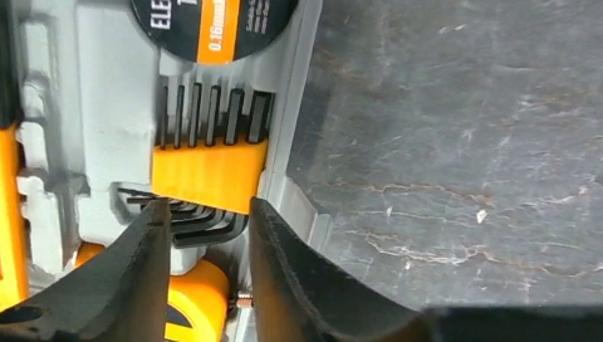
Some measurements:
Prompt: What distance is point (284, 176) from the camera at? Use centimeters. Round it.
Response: 18 cm

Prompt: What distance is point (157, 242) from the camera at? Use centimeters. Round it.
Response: 11 cm

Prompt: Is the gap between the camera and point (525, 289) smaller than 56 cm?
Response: Yes

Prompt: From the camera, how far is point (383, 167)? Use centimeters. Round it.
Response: 20 cm

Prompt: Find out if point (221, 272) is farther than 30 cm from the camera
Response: No

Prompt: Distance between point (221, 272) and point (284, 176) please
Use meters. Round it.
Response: 0.05 m

